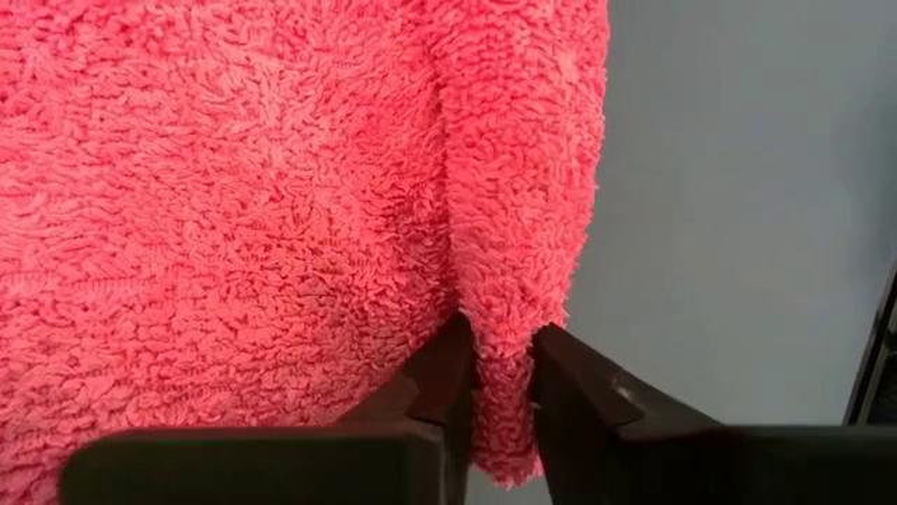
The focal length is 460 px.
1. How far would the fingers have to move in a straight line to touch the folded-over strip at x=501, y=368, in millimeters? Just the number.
15
